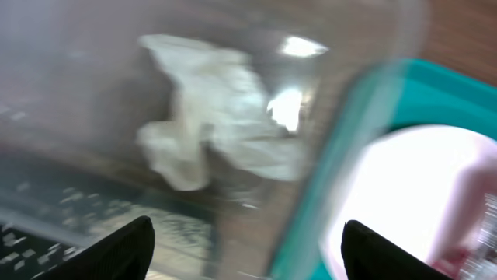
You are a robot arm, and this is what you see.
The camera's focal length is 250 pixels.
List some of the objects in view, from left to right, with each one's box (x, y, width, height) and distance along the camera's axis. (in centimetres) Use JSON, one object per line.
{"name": "clear plastic container", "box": [0, 0, 423, 280], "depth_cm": 22.6}
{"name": "crumpled white tissue", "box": [137, 35, 169, 156], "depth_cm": 22.4}
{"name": "teal tray", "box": [272, 59, 225, 221], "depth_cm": 23.1}

